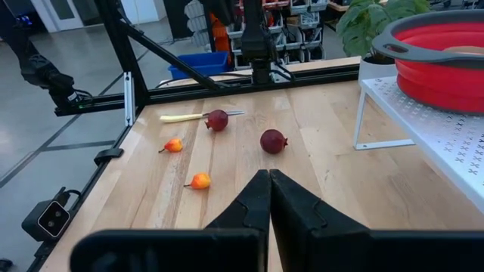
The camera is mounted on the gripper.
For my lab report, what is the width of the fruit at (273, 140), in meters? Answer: I'd estimate 0.046 meters.
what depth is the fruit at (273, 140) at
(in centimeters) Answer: Looks like 46.3 centimeters.
